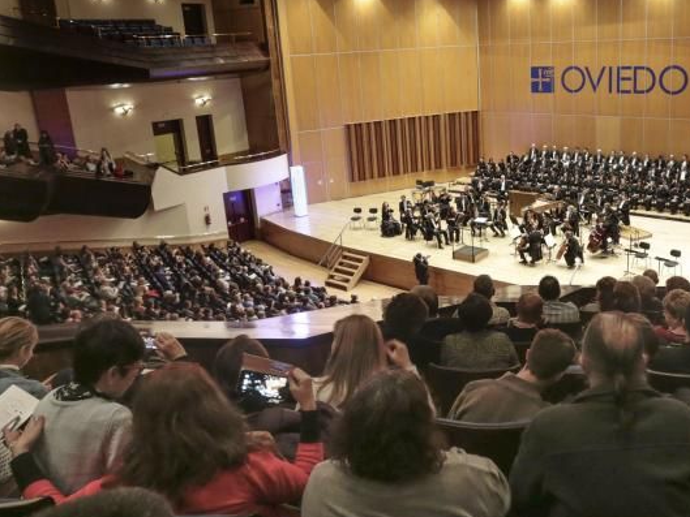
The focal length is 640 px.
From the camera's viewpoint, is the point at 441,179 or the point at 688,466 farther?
the point at 441,179

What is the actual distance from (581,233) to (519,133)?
7.17m

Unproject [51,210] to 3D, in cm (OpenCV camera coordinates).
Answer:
(-547, -99, 1350)

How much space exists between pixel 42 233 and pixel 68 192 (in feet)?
5.86

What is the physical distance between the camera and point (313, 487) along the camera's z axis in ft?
6.19

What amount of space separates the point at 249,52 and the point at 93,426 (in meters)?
15.9

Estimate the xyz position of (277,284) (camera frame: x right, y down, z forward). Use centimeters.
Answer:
(-113, 43, 1201)

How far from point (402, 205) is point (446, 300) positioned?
7241 mm

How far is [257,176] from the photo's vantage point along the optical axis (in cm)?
1717

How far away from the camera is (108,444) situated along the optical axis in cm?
239

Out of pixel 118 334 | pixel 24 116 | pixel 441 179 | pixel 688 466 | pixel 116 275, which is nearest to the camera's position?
pixel 688 466

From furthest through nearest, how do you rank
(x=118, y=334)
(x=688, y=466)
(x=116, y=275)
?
(x=116, y=275) → (x=118, y=334) → (x=688, y=466)

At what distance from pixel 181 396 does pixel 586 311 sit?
169 inches

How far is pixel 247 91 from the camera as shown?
18.8 metres

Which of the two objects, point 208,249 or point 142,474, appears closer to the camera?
point 142,474

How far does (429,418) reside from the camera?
1765 mm

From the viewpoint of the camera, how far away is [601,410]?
188 cm

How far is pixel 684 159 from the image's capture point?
53.4ft

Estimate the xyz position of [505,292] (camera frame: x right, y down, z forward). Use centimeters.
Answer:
(207, 43, 809)

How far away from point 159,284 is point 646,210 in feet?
36.3

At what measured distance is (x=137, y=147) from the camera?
16.6 m

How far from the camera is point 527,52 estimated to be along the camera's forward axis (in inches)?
750
